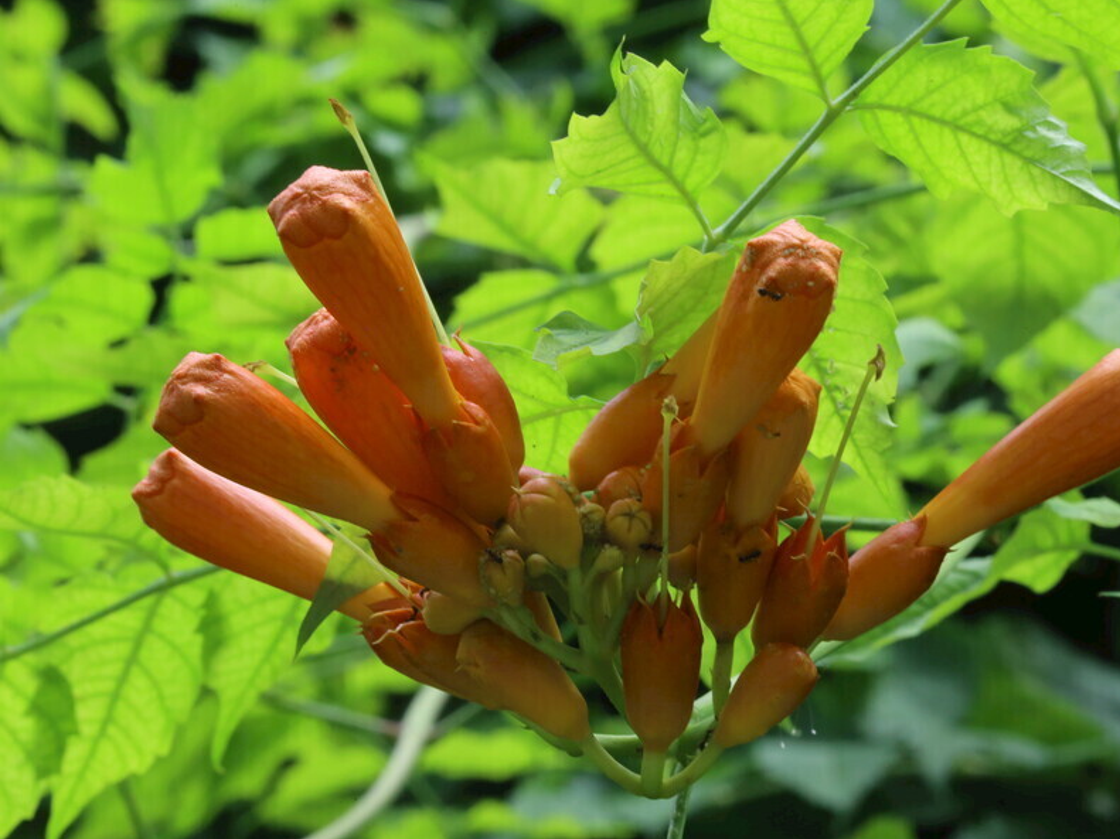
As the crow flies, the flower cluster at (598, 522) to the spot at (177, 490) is 0.067 metres.
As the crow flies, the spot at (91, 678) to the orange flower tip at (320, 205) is 0.164 metres.
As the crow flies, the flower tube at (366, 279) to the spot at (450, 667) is 0.065 metres.
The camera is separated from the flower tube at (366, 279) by 0.302 metres.
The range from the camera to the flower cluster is 0.320 metres.
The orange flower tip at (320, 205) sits 0.298 metres from the camera.
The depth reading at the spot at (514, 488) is 0.319 metres.
